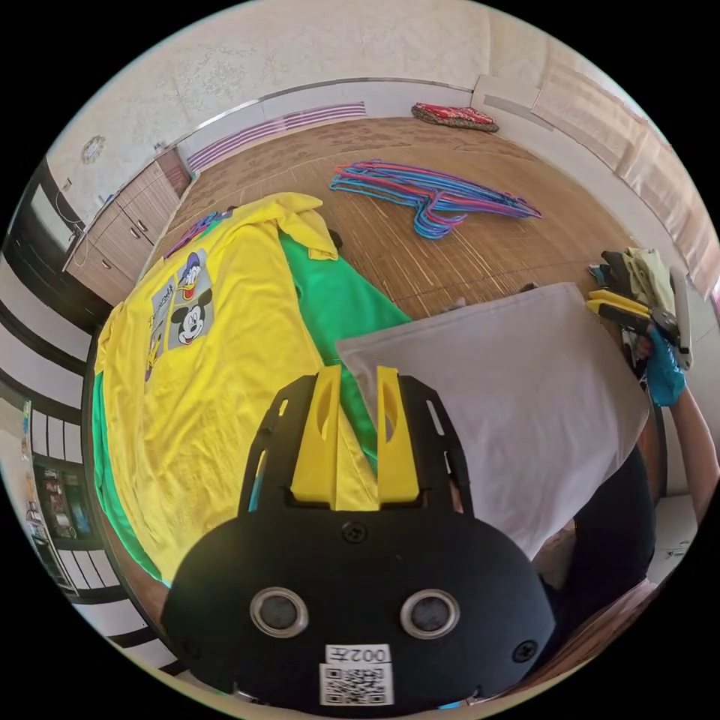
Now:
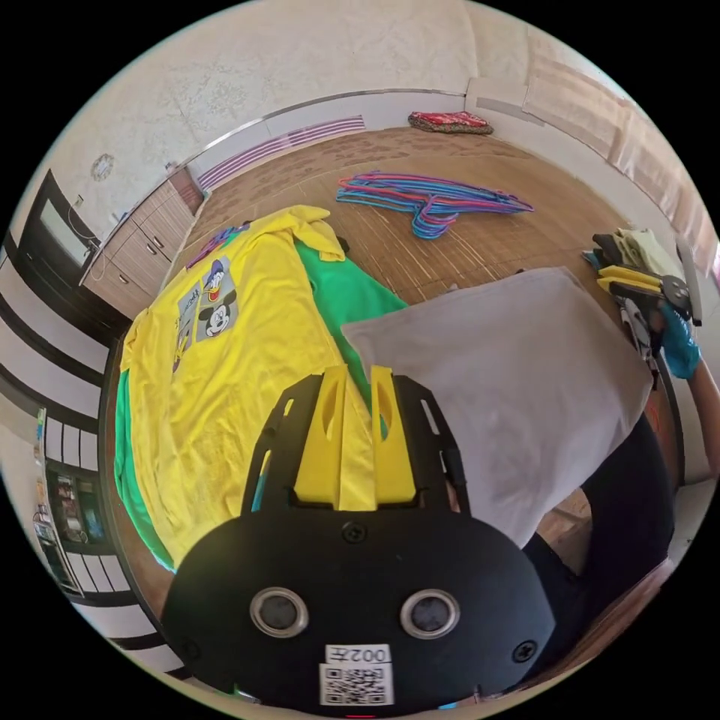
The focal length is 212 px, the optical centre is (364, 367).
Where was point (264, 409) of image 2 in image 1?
[242, 434]
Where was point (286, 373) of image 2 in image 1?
[265, 398]
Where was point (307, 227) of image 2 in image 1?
[295, 219]
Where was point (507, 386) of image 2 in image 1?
[510, 417]
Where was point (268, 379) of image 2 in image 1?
[245, 403]
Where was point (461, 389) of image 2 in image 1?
[463, 422]
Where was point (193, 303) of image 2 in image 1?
[167, 301]
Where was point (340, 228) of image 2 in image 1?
[332, 219]
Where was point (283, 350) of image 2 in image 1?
[262, 370]
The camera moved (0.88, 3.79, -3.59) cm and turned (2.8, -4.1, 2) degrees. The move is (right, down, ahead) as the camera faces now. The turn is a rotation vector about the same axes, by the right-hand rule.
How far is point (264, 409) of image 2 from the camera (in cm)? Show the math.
Same point in image 1: (242, 434)
Lens distortion: too large to triangulate
Estimated depth ≈ 25.1 cm
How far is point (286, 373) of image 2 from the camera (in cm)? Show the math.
Same point in image 1: (265, 398)
Lens distortion: small
With the camera's turn undone = (265, 398) rotated by (-2.8, 4.1, -2) degrees = (283, 411)
Disparity in y = 411 − 373 = 38 px
Pixels from centre = 411 − 367 = 44 px
Depth = (focal length × move down − pixels from centre × move ahead) / disparity = (212 × 3.79 − 44 × (-3.59)) / 38 = (803.48 − (-157.96)) / 38 = 961.44 / 38 = 25.3 cm
